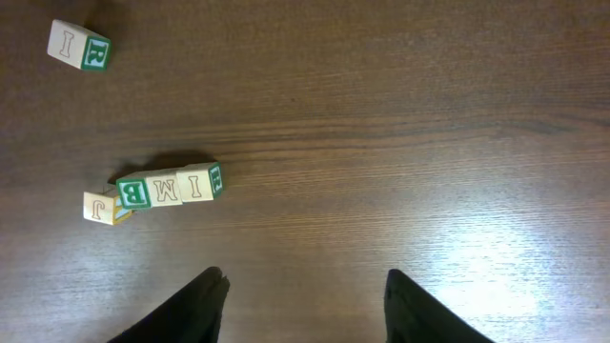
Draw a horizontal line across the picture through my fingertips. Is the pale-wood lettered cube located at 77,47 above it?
yes
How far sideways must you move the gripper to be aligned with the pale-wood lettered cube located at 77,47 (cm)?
19.1 to the left
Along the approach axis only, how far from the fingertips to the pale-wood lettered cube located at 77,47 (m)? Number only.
0.205
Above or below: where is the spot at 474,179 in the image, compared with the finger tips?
above
